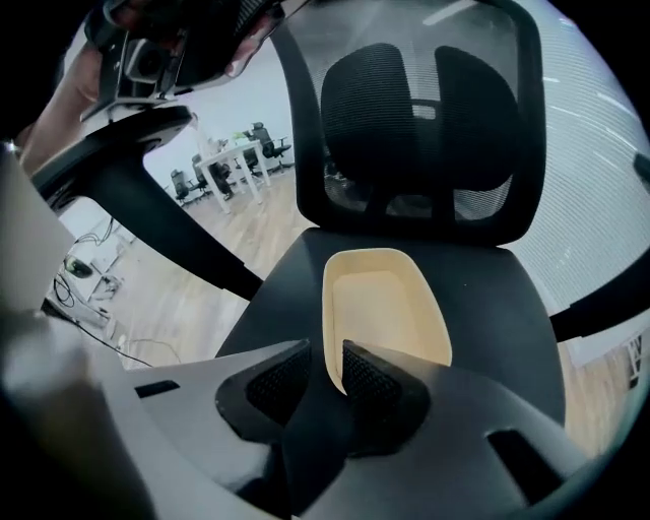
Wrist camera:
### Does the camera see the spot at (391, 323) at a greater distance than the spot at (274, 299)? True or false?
false

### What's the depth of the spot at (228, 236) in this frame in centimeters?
151.1

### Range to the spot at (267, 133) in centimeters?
265.1

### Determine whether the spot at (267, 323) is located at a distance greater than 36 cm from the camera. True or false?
false

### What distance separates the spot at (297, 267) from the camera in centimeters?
28.0

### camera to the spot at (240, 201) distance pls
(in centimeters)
218.2

